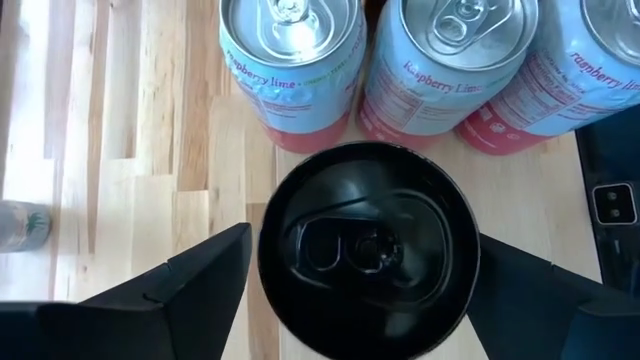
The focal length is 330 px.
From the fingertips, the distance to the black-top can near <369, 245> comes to 3 cm.
